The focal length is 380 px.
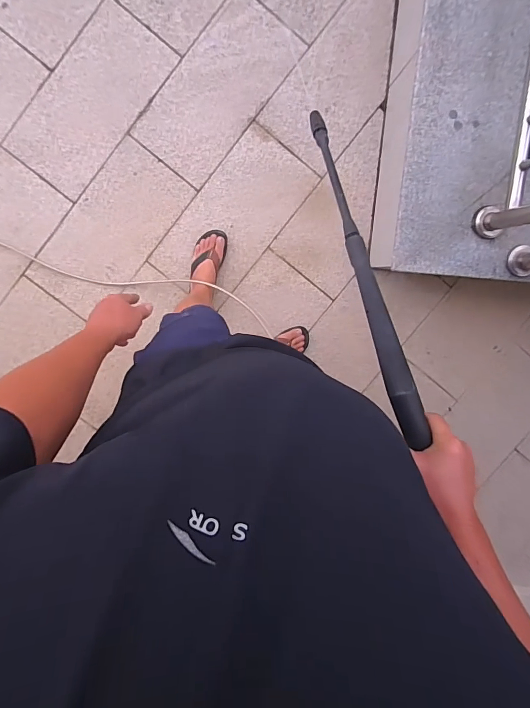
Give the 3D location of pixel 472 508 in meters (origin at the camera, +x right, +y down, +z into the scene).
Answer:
(0.242, 0.176, 0.470)

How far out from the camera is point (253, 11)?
117.0 centimetres

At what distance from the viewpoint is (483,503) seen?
1.662 m

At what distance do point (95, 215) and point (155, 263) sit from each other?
26.8 cm

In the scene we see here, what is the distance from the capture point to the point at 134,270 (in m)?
1.349

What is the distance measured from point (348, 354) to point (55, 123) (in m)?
1.309

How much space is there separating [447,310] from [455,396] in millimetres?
347

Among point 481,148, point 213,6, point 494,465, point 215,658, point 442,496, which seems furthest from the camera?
point 494,465

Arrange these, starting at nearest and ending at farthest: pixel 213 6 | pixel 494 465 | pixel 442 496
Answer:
pixel 442 496
pixel 213 6
pixel 494 465

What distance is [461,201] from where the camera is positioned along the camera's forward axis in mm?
1040

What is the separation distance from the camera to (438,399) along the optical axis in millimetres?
1468

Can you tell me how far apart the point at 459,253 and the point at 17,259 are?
1.446 meters

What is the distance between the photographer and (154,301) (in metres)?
1.361

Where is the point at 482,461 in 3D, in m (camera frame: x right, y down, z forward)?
(0.888, 0.424, 1.626)

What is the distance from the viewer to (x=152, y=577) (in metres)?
0.165

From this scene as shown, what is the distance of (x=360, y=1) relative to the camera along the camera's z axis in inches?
46.80

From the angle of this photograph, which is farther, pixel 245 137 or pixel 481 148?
pixel 245 137

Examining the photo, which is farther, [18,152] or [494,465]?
[494,465]

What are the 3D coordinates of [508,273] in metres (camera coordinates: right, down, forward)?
(0.702, -0.241, 1.091)

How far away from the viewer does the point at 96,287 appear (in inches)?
52.98

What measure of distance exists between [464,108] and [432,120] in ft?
0.324

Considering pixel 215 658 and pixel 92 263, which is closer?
pixel 215 658
